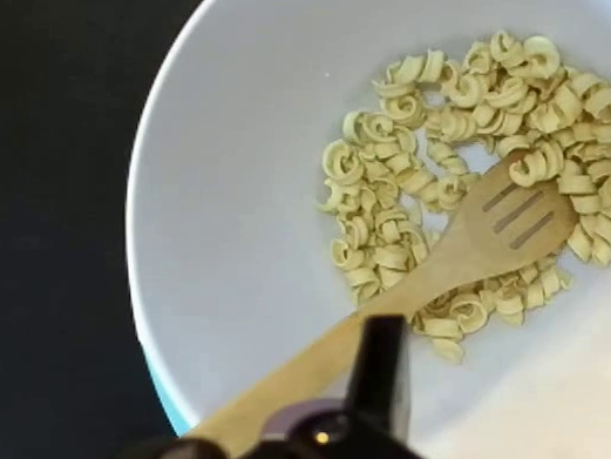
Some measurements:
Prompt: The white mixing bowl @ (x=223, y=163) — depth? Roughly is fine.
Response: About 17 inches from the camera.

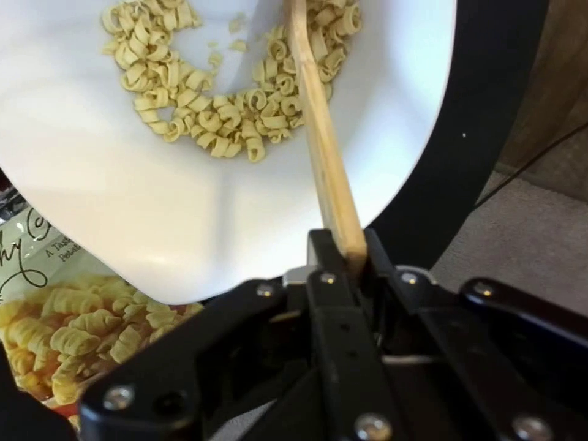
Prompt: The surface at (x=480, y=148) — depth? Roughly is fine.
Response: About 18 inches from the camera.

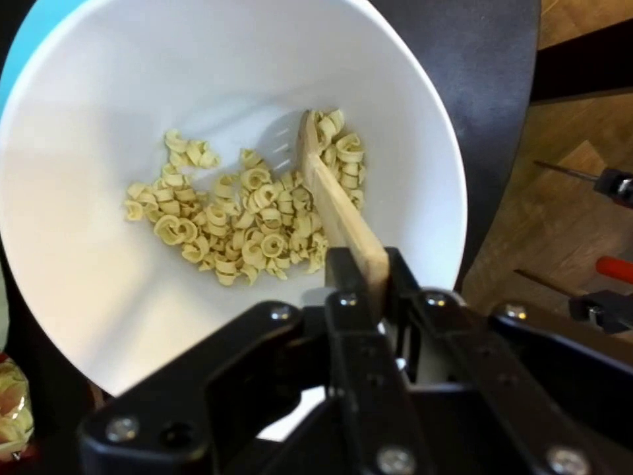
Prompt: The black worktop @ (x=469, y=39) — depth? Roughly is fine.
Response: About 17 inches from the camera.

